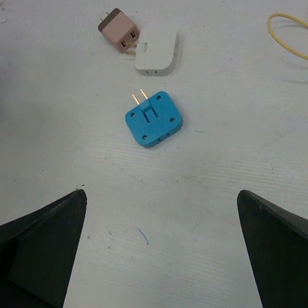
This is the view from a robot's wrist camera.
Prompt: Compute the distance between the fingertips and the boxy brown plug at 119,30. Roughly is fine. Write numbers in words.
Response: twenty-nine centimetres

Prompt: Compute the distance between the fingertips and the squarish blue plastic adapter at 153,120. Roughly is fine. Write numbers in words.
Response: nineteen centimetres

